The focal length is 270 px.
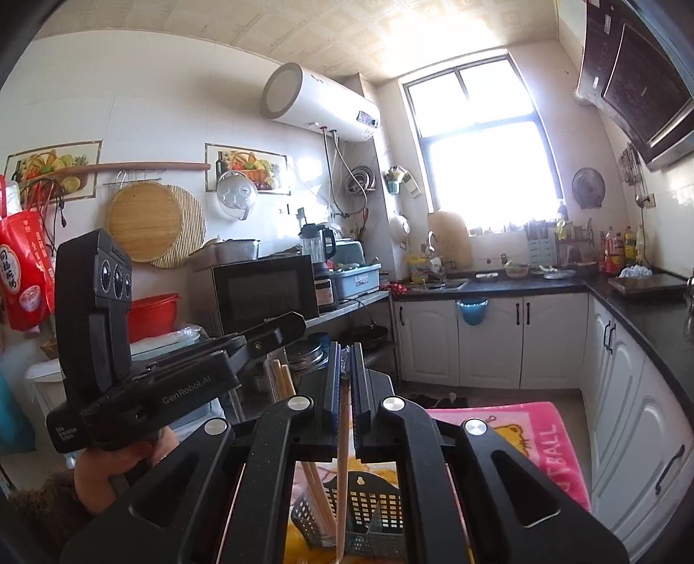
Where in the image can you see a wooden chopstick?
(342, 473)

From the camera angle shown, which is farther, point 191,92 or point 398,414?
point 191,92

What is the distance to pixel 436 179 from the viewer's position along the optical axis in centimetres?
204.7

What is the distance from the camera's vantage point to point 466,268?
1.90 meters

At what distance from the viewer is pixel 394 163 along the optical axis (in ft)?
6.99

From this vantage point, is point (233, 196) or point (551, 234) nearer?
point (233, 196)

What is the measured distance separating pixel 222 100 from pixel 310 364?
1.58 meters

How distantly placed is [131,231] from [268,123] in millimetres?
1120

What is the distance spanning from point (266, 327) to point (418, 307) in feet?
5.13

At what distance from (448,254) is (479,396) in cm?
107.4

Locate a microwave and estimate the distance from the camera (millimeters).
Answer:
(260, 290), 951 millimeters

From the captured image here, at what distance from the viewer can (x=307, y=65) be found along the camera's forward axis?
5.332ft

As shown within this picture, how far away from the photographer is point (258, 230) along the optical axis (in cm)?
142.2

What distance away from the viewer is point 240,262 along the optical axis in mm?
910

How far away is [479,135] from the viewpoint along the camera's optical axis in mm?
1738

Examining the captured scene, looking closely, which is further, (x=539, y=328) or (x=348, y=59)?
(x=348, y=59)

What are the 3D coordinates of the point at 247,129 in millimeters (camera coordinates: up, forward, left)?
(954, 1354, 591)

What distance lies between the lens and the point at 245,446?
0.06 metres

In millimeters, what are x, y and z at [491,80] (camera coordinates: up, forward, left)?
(1793, 1524, -1285)
